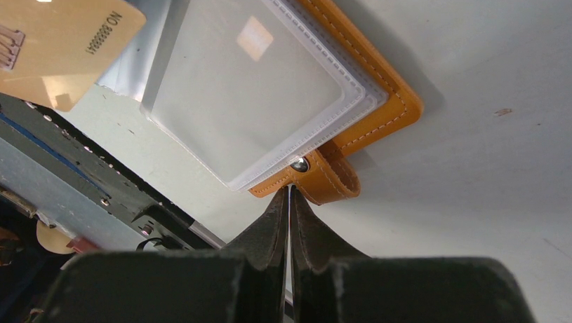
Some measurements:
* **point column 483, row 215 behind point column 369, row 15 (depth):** 33mm.
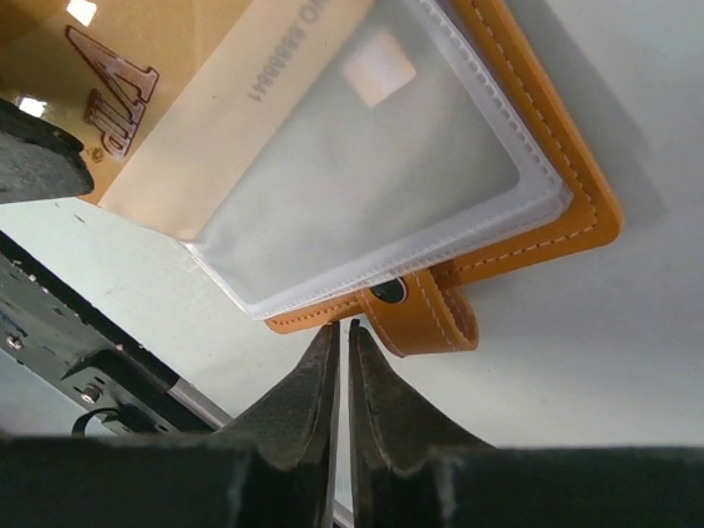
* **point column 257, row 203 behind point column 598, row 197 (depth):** 27mm.
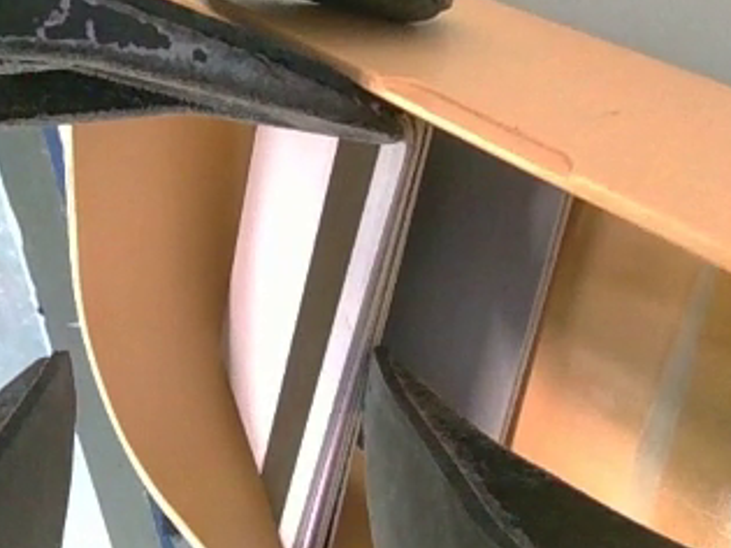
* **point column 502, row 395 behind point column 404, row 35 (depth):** 35mm.
